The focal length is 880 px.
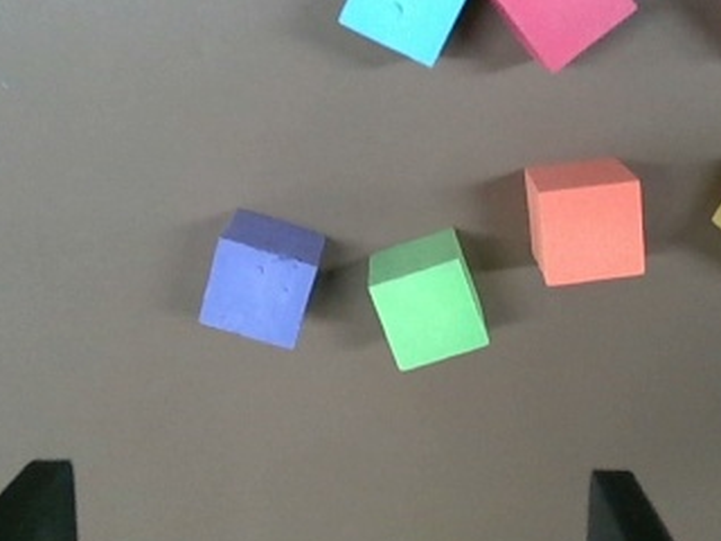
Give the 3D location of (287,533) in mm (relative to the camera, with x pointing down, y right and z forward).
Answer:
(194, -54, 674)

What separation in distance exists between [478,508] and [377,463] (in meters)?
0.084

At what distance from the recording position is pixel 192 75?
55.2 centimetres

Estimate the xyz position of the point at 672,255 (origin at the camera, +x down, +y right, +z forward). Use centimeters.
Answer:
(-1.0, 21.2, 58.7)

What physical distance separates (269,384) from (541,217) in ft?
0.768

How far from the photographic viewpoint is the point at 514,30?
1.653ft

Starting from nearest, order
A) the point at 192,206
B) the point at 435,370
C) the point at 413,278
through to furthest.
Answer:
the point at 413,278 < the point at 192,206 < the point at 435,370

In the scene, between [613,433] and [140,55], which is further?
[613,433]

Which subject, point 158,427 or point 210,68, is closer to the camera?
point 210,68

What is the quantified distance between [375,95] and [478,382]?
0.216 metres

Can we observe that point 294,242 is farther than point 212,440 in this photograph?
No

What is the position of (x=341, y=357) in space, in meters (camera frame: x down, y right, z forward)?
(0.059, -0.013, 0.621)

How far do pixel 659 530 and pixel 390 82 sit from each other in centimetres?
44.8

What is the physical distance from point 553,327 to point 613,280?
0.174 ft

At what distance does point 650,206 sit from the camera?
1.887ft

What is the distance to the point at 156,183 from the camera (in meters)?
0.579

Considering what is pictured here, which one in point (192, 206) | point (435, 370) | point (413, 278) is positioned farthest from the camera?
point (435, 370)

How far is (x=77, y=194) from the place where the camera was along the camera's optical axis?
1.913 feet

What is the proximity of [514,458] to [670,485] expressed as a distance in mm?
118

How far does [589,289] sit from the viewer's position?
59.7 centimetres

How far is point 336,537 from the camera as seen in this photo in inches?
26.52

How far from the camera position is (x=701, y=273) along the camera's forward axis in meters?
0.591

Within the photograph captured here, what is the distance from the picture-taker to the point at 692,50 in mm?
538
